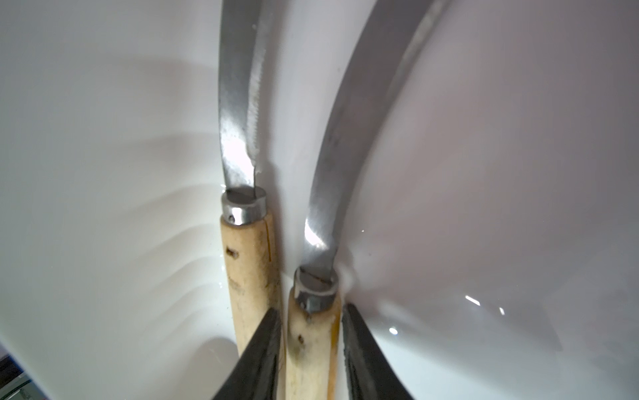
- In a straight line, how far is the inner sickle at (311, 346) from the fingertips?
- 12 mm
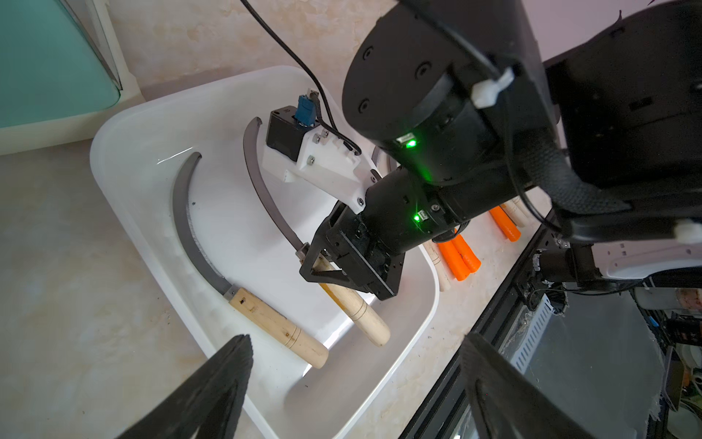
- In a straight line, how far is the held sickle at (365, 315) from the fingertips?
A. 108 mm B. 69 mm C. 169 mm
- C.
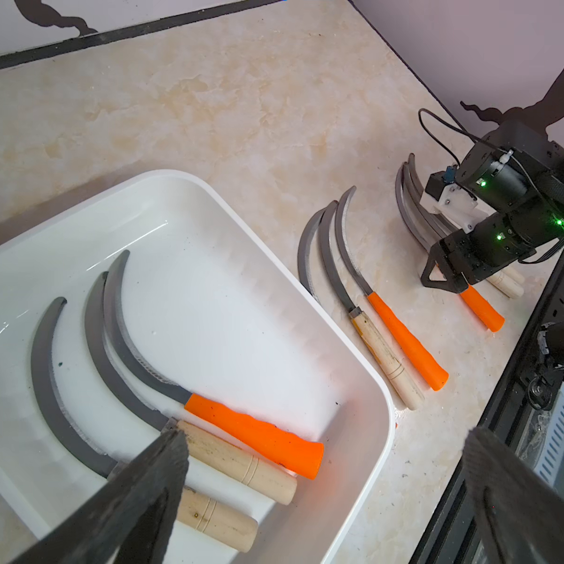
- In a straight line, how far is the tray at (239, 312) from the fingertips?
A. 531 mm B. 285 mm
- B.
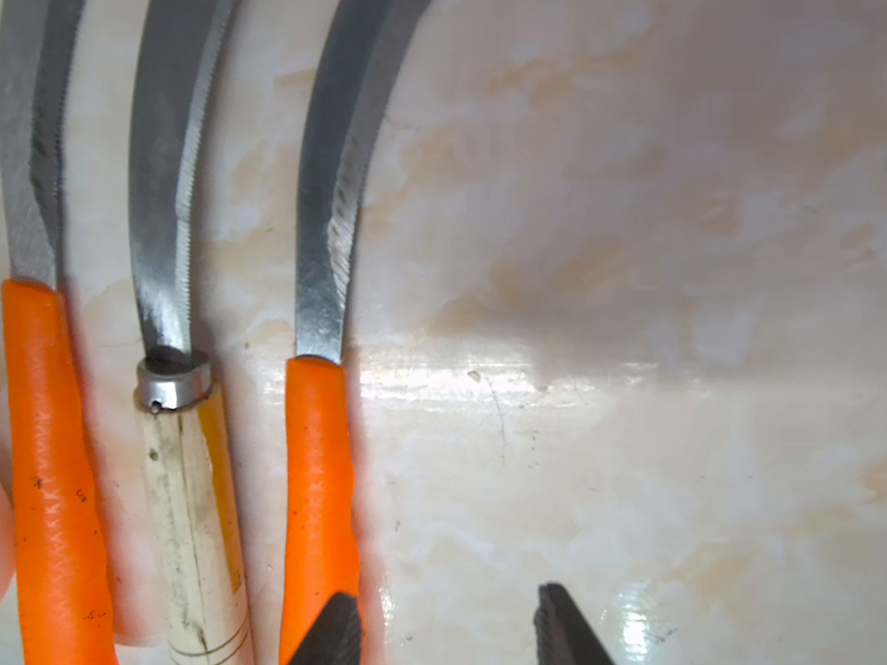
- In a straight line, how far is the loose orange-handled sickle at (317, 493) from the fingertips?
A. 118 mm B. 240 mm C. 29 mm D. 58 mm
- D.
